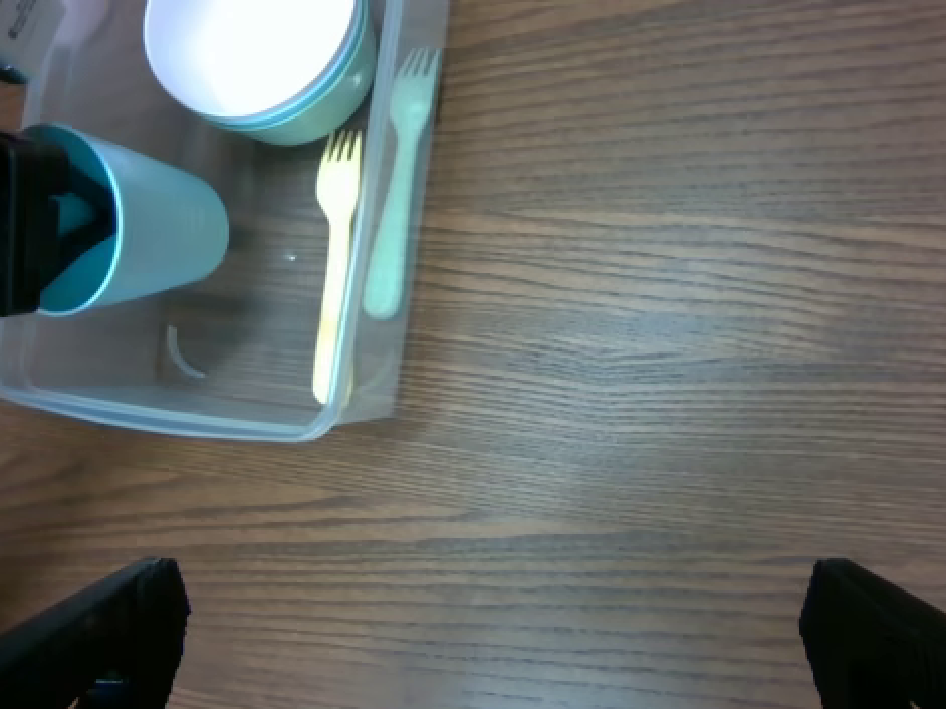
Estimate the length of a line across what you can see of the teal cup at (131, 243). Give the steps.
Physical span ≈ 6.6 cm
Opposite edges: (124, 146), (136, 299)
Span in the image = √((136 − 124)² + (299 − 146)²) = 153 px
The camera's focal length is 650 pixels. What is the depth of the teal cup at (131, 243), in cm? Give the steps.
Depth = focal length × physical span ÷ span in the image = 650 × 6.6 ÷ 153 = 28.0 cm
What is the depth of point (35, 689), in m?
0.07
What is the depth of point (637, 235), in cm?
34.2
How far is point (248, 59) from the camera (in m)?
0.33
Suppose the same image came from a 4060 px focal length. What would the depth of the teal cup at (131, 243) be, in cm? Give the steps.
Depth = focal length × physical span ÷ span in the image = 4060 × 6.6 ÷ 153 = 175.1 cm
